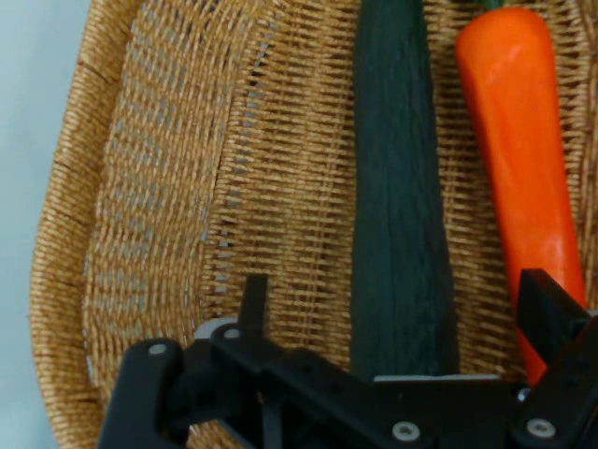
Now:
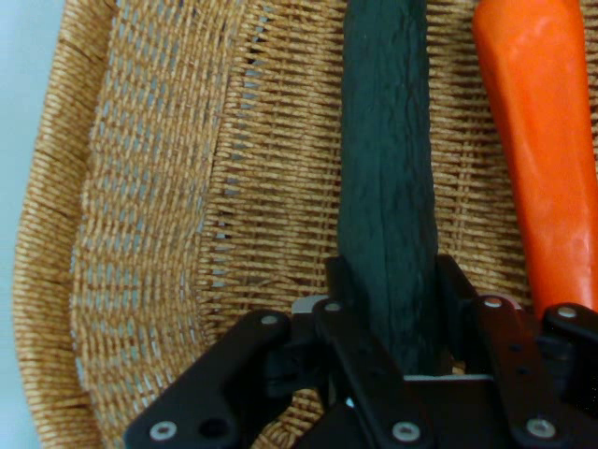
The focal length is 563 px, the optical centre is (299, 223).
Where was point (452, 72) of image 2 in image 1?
[437, 94]
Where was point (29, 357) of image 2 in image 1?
[44, 353]
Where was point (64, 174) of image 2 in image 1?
[80, 184]
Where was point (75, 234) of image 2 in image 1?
[88, 240]
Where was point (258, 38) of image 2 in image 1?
[260, 62]
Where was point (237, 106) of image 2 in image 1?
[240, 124]
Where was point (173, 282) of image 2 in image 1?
[178, 288]
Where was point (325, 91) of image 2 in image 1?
[321, 110]
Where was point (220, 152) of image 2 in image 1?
[223, 167]
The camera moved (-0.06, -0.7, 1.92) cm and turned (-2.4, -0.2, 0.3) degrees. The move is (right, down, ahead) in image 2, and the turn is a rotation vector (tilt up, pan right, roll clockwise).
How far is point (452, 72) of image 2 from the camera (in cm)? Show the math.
In image 1: (437, 94)
Lens distortion: small
Without the rotation = (437, 94) rotated by (2.4, 0.2, -0.3) degrees = (440, 68)
Parallax in x = 440 − 452 = -12 px
Pixels from centre = 440 − 299 = 141 px
Depth = (focal length × move right − pixels from centre × move ahead) ÷ parallax = (563 × (-0.06) − 141 × 1.92) ÷ (-12) = (-33.78 − 270.72) ÷ (-12) = -304.5 ÷ (-12) = 25.4 cm
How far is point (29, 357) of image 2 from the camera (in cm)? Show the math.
In image 1: (44, 353)
Lens distortion: small
Without the rotation = (44, 353) rotated by (2.4, 0.2, -0.3) degrees = (49, 330)
Parallax in y = 330 − 357 = -27 px
Pixels from centre = 330 − 223 = 107 px
Depth = (focal length × move down − pixels from centre × move ahead) ÷ parallax = (563 × (-0.7) − 107 × 1.92) ÷ (-27) = (-394.1 − 205.44) ÷ (-27) = -599.54 ÷ (-27) = 22.2 cm
